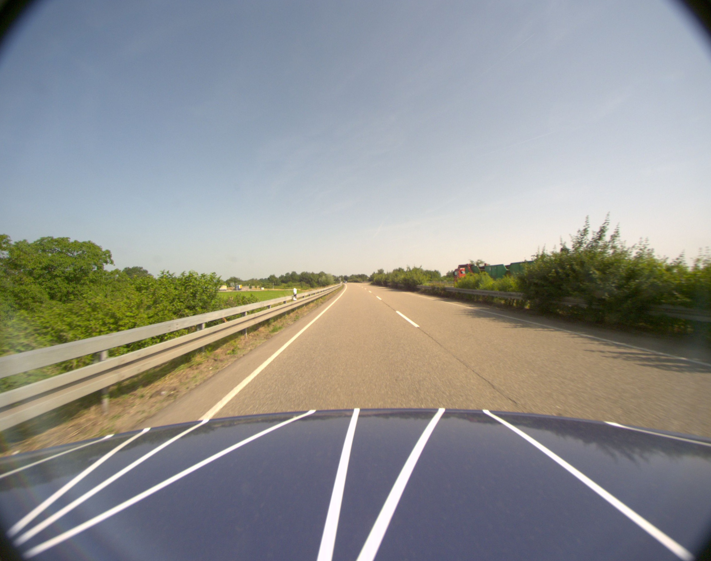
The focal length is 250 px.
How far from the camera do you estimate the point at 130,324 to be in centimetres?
696

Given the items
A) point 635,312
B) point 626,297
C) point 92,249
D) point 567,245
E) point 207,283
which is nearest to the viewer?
point 635,312

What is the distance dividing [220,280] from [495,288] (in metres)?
13.6

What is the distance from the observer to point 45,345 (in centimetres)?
579

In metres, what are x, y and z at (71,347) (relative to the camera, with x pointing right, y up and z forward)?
(-6.84, -1.61, 6.08)

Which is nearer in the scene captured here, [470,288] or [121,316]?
[121,316]

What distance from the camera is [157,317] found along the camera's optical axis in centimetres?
715

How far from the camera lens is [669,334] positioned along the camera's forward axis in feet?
19.7

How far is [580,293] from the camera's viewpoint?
7648 millimetres

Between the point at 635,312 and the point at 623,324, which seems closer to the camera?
the point at 635,312

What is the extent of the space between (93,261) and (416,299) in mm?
54149

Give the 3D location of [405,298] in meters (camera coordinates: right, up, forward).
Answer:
(4.20, -1.52, 21.14)

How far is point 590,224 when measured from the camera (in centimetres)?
850

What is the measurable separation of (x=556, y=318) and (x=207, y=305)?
13360mm

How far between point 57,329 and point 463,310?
14.0m

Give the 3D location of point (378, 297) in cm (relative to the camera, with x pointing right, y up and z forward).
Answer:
(214, -160, 2285)

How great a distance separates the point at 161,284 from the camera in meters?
10.3

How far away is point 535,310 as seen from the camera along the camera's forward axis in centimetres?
988

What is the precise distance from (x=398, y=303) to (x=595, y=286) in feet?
35.0

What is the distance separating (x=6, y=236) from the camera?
28.1m

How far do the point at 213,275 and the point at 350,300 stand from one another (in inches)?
473

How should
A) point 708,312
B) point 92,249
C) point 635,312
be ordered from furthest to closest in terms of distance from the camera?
point 92,249, point 635,312, point 708,312

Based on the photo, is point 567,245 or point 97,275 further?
point 97,275
